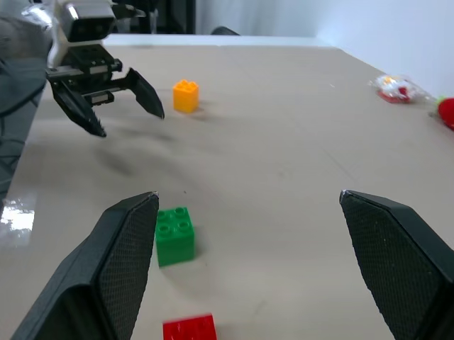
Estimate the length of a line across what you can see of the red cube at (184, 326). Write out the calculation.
Physical span ≈ 3.0 cm
Endpoints: (162, 326), (214, 326)
Span in pixels = 214 - 162 = 52 px
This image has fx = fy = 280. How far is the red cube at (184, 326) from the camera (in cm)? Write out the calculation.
Distance = focal length × physical span / span in pixels = 280 × 3.0 / 52 = 16.2 cm
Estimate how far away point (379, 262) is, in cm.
7.8
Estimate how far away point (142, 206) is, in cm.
8.5
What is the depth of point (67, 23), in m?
0.267
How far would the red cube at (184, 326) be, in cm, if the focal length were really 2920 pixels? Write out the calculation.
Distance = focal length × physical span / span in pixels = 2920 × 3.0 / 52 = 168.5 cm
